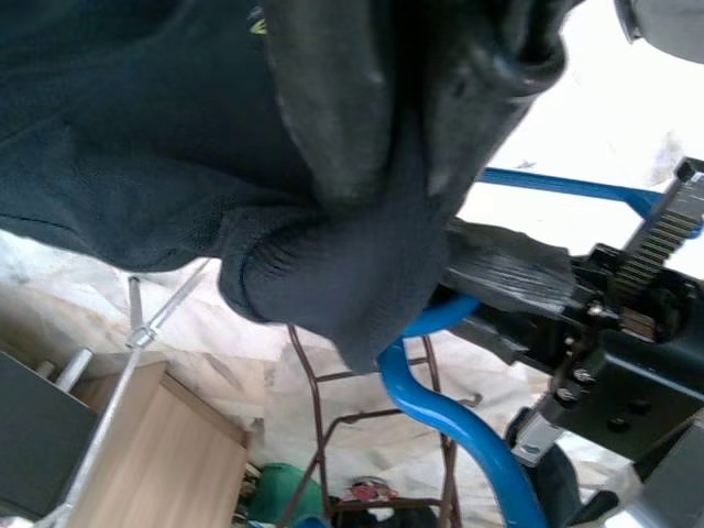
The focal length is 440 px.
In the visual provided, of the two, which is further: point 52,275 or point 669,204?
point 52,275

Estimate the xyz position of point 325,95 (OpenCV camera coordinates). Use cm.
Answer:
(-0.4, -2.6, 6.4)

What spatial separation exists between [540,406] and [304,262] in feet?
0.356

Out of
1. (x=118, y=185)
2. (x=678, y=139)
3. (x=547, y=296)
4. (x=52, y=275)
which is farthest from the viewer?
(x=52, y=275)

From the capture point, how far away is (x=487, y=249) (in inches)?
5.47

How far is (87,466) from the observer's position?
0.828 m

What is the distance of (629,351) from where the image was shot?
12.0 centimetres

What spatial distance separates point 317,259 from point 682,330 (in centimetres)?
11.5

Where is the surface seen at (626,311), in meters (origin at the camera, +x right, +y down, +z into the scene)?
(0.086, 0.012, 0.137)

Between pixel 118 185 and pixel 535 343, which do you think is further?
pixel 535 343

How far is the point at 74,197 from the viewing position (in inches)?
4.32

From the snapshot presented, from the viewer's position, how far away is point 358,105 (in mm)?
64

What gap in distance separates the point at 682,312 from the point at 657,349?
0.065 feet

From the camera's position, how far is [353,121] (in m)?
0.065

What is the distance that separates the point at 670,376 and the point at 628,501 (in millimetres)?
37

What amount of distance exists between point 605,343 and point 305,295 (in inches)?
3.55

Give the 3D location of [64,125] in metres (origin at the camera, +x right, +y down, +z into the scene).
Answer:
(-0.075, -0.038, 0.113)

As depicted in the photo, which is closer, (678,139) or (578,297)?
(578,297)

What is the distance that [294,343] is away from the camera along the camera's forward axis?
4.148 ft

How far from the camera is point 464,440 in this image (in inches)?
4.47

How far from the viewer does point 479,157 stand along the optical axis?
0.066 meters

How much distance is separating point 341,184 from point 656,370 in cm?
10.4

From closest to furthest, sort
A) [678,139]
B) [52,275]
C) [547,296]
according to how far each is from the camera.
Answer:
[547,296], [678,139], [52,275]
